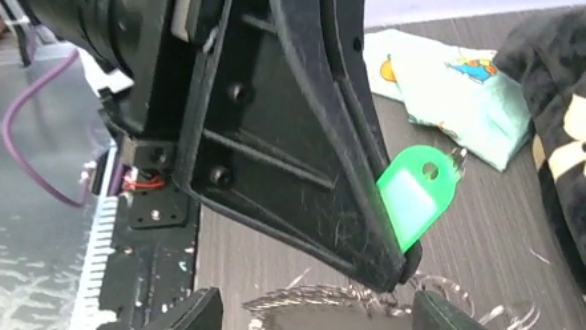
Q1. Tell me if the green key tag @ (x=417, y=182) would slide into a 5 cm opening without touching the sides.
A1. yes

